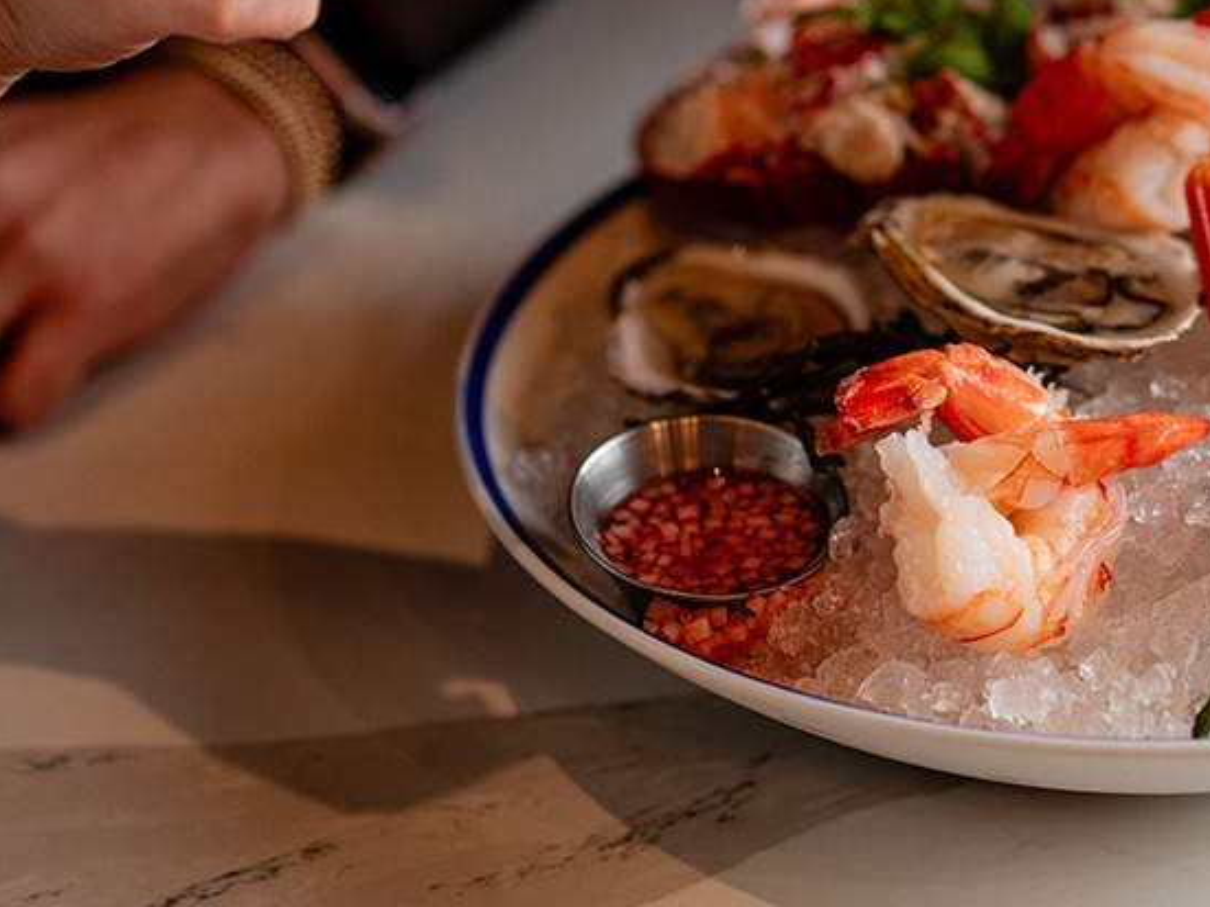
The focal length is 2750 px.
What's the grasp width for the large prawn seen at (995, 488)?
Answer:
53 millimetres
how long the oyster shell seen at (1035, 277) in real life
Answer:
84 millimetres
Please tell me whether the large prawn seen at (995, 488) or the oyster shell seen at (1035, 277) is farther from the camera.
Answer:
the oyster shell
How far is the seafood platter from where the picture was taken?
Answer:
667 millimetres
